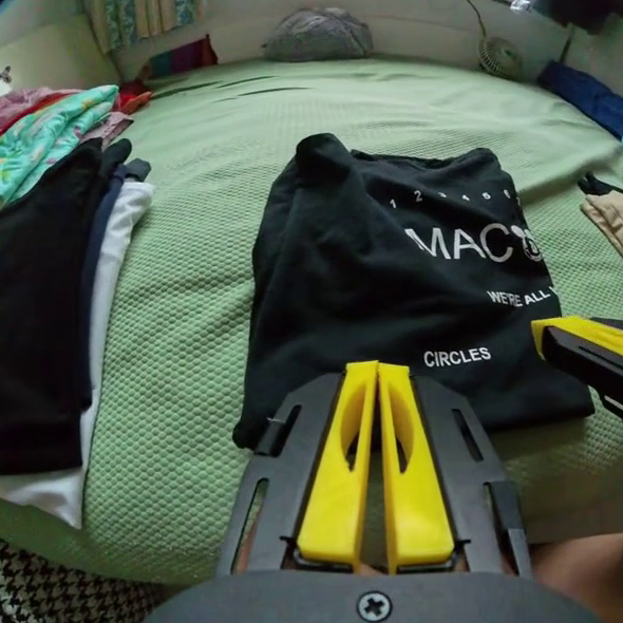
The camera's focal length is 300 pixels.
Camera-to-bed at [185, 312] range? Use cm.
27.3
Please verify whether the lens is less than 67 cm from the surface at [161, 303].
yes
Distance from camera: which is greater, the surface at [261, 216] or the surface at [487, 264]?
surface at [261, 216]
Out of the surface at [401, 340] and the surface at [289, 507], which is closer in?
surface at [289, 507]
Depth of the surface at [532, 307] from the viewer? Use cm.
22.4
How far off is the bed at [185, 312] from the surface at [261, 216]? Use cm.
13.2
